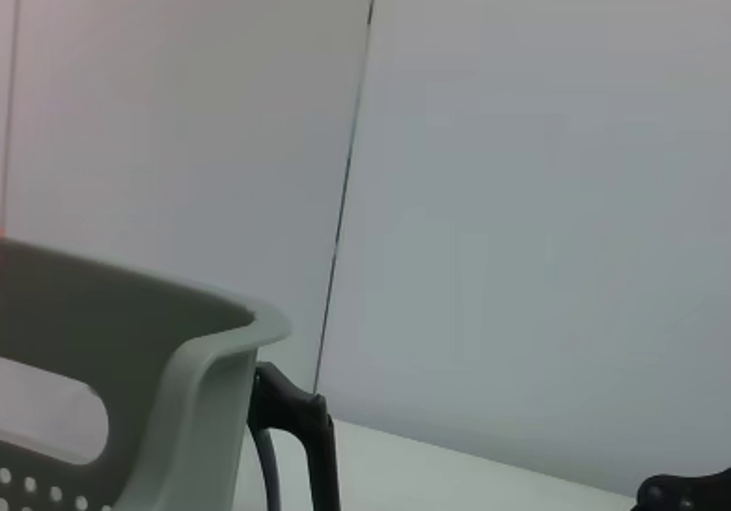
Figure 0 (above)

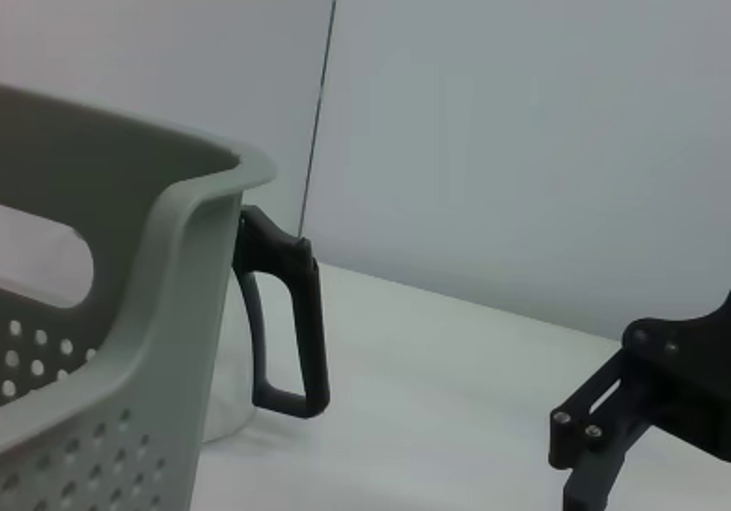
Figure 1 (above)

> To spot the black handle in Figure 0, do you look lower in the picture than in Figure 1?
Yes.
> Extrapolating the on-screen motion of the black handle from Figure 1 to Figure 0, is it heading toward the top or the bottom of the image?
The bottom.
